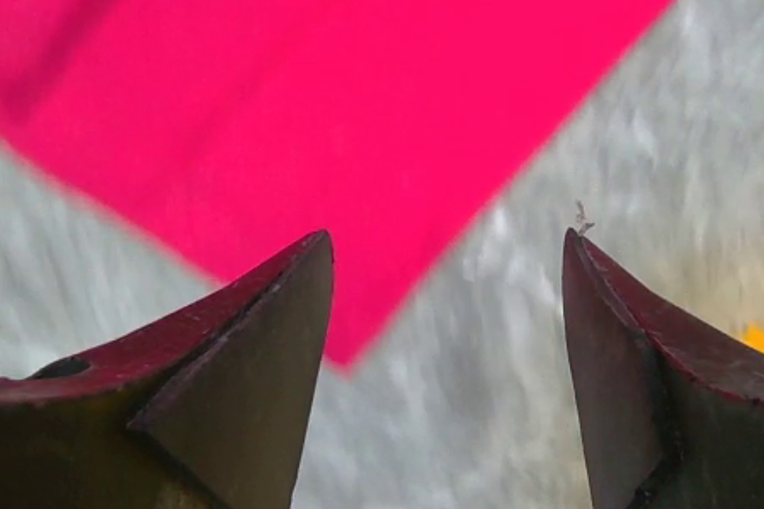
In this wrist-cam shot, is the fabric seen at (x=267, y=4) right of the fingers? no
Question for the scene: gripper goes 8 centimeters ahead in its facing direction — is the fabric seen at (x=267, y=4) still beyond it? yes
